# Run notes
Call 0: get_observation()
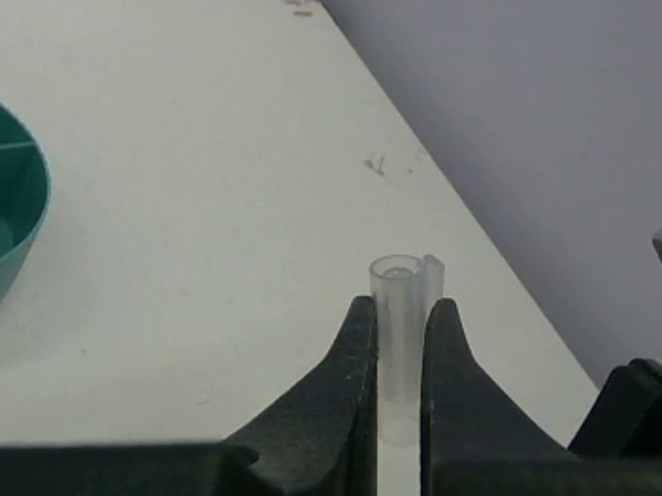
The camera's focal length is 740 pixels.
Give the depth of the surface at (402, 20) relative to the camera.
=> about 0.894 m
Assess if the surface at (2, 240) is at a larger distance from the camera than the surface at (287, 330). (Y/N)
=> N
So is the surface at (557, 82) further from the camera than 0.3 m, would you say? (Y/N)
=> Y
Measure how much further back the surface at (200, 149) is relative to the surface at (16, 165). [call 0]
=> about 0.207 m
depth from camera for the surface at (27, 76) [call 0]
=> about 0.606 m
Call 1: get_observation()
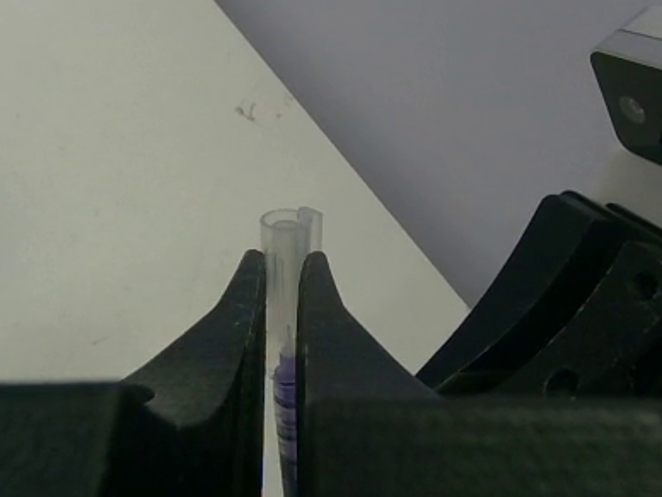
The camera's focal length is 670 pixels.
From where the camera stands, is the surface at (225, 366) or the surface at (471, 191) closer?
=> the surface at (225, 366)
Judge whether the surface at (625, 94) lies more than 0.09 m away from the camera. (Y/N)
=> Y
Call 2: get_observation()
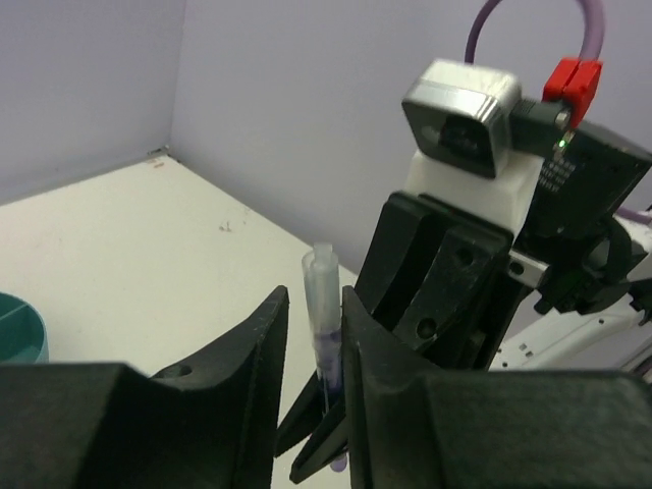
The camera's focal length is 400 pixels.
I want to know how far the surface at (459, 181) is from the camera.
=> about 0.178 m
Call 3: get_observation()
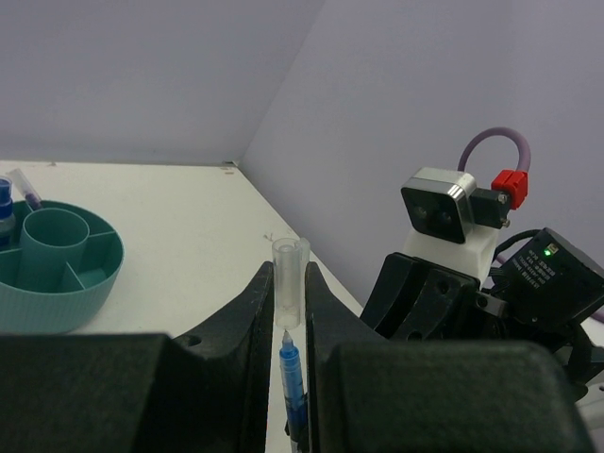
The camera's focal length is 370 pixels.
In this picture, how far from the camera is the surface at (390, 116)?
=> about 0.793 m
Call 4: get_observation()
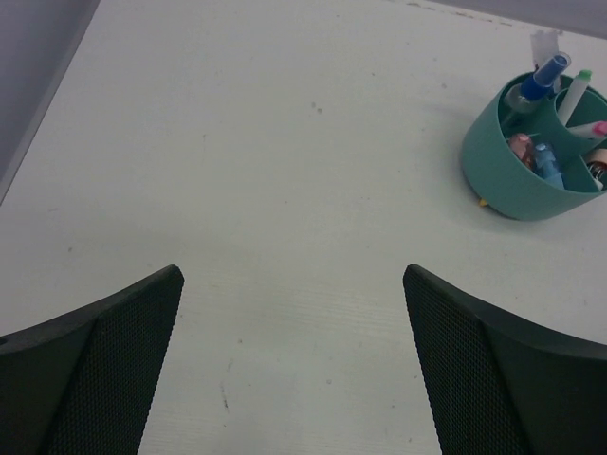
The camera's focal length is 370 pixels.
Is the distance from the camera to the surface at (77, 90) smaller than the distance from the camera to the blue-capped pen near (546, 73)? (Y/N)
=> N
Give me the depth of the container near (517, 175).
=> about 0.360 m
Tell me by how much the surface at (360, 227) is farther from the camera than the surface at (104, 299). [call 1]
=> about 0.234 m
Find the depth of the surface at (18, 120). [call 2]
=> about 0.623 m
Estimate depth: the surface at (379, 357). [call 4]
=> about 0.363 m
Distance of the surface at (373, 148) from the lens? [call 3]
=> about 0.823 m
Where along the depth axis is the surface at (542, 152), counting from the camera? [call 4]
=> about 0.342 m
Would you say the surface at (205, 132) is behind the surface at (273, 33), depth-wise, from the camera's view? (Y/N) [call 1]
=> N
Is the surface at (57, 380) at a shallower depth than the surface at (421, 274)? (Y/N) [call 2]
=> Y
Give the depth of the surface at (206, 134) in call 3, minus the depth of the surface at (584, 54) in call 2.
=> 0.740 m
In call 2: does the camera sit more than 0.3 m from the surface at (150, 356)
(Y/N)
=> Y
